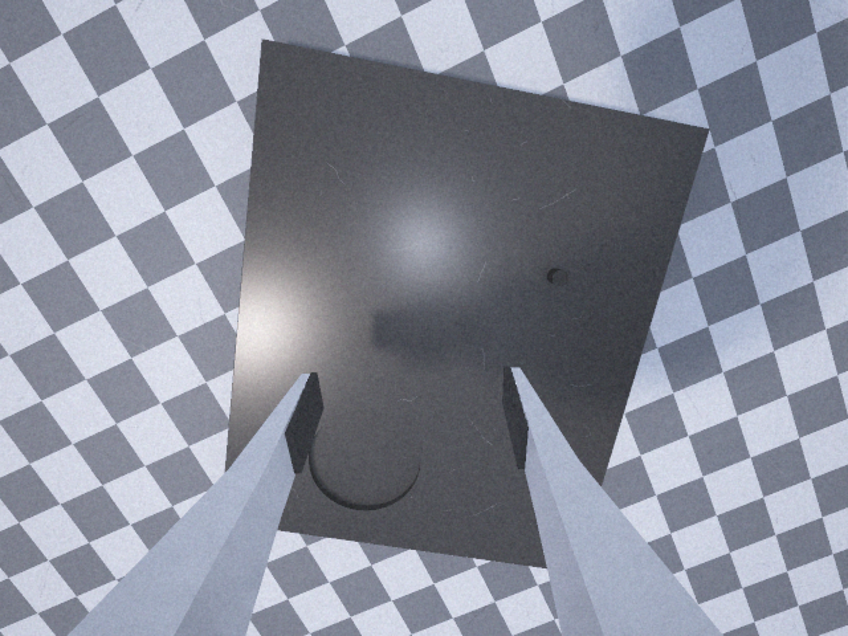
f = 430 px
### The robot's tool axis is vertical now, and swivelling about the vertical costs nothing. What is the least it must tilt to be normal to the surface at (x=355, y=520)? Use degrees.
0°

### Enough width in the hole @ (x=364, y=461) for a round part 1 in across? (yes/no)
yes

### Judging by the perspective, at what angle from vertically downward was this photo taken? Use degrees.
13°

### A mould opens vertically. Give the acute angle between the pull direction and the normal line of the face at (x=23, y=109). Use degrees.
0°

